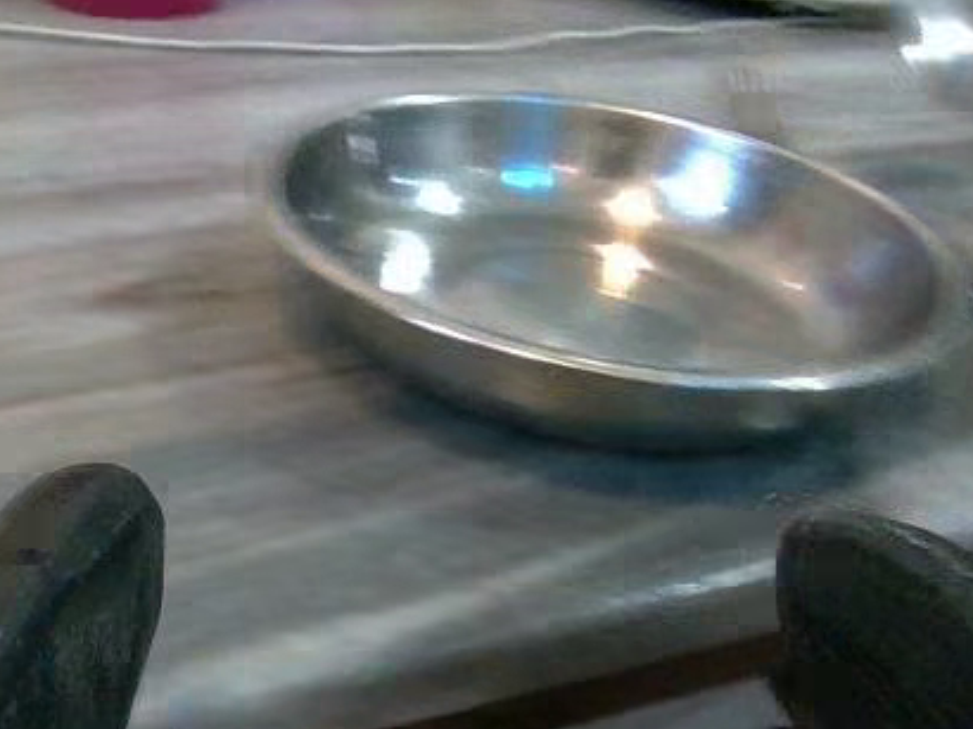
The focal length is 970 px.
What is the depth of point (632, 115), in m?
0.271
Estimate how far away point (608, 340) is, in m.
0.228
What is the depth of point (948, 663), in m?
0.073
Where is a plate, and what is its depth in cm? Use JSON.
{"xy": [611, 236], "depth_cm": 26.3}
